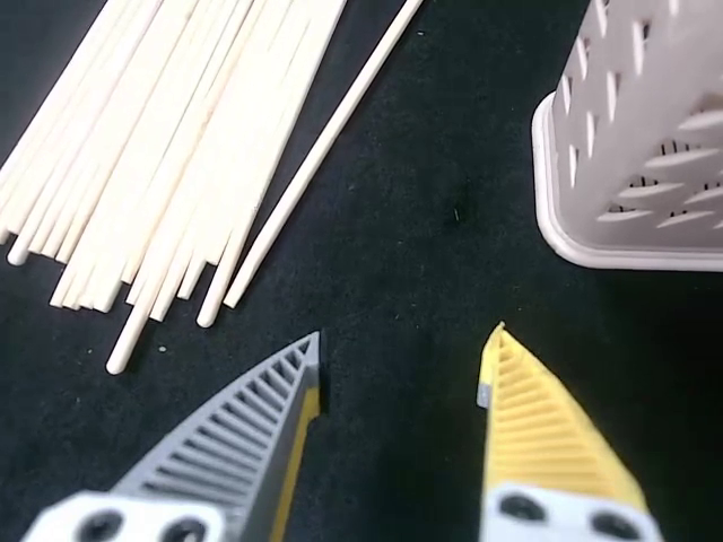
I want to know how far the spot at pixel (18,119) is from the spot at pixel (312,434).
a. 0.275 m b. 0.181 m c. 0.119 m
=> b. 0.181 m
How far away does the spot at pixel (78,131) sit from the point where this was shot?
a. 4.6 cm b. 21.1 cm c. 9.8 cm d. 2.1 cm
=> b. 21.1 cm
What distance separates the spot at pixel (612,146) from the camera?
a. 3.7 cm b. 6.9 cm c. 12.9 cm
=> c. 12.9 cm
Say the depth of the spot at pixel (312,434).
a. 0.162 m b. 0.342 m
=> a. 0.162 m
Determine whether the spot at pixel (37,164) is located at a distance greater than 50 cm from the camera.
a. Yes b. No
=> b. No
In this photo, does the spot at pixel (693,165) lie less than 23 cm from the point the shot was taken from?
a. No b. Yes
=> b. Yes
